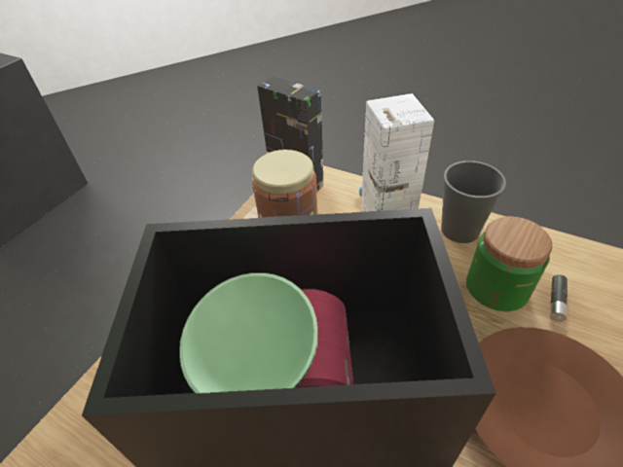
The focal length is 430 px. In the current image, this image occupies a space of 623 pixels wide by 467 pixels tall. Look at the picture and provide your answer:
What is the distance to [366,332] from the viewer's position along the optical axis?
0.54m

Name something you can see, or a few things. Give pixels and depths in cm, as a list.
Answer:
- jar [508, 263]: 49.3 cm
- box [293, 121]: 64.4 cm
- cup [467, 208]: 58.3 cm

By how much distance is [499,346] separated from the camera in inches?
19.91

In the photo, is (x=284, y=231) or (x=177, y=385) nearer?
(x=284, y=231)

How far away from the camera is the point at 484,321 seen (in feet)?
1.79

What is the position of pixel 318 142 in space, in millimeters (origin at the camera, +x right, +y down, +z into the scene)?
(12, -144, 680)

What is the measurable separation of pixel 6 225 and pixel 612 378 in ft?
7.10

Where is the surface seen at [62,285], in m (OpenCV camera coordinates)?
(-0.986, 0.206, 1.702)

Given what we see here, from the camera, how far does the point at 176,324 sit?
0.49 meters

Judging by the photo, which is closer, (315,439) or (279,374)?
(315,439)

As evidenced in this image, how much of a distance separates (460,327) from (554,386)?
22.0 cm

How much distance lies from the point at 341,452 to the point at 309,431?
0.06 m

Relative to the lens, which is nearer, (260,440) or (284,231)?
(260,440)

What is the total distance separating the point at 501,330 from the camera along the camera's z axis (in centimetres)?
51.6

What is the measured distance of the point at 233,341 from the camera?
17.36 inches

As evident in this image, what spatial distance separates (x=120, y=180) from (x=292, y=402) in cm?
212.5

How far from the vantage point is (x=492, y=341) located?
0.51m

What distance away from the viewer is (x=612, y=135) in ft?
7.38
